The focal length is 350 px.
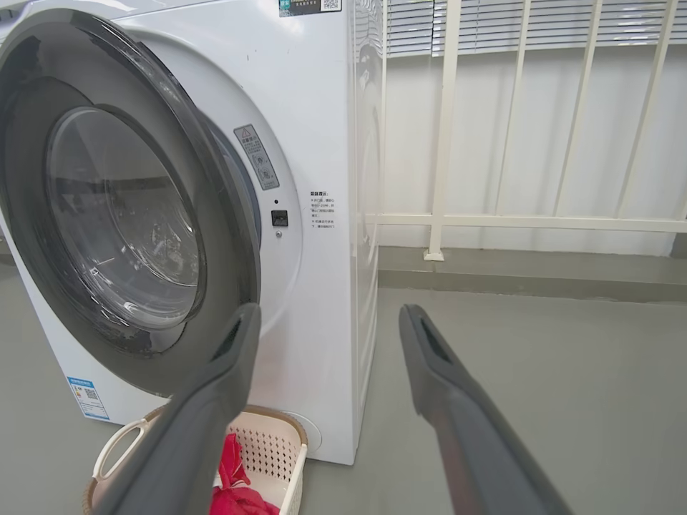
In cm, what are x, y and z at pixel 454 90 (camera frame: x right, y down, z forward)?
(36.3, -55.7, 124.6)

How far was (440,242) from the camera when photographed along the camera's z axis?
5.150 ft

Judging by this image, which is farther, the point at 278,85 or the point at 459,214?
the point at 459,214

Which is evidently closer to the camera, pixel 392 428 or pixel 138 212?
pixel 138 212

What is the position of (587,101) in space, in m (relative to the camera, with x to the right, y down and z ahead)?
(0.831, -0.533, 1.282)

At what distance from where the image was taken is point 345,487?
605 mm

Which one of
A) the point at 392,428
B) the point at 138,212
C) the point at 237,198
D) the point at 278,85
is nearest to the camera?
the point at 237,198

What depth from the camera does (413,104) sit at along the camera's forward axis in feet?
4.63

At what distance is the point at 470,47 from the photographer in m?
1.26

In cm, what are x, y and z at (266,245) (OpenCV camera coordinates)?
(-11.4, -1.7, 50.5)

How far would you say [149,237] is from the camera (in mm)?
572

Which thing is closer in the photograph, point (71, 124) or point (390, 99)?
point (71, 124)

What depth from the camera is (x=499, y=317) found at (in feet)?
3.83

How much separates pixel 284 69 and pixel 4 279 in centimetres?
202.3

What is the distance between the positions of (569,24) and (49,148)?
1.45m

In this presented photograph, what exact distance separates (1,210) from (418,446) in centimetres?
85.2

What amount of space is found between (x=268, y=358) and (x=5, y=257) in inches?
78.66

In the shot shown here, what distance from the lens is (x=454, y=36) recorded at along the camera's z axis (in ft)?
3.91

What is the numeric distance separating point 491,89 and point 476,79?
6.8cm

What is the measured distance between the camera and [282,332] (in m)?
0.53

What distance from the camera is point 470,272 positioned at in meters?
1.32

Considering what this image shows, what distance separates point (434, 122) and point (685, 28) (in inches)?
30.26

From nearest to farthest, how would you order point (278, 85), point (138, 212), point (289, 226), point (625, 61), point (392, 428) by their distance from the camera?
1. point (278, 85)
2. point (289, 226)
3. point (138, 212)
4. point (392, 428)
5. point (625, 61)
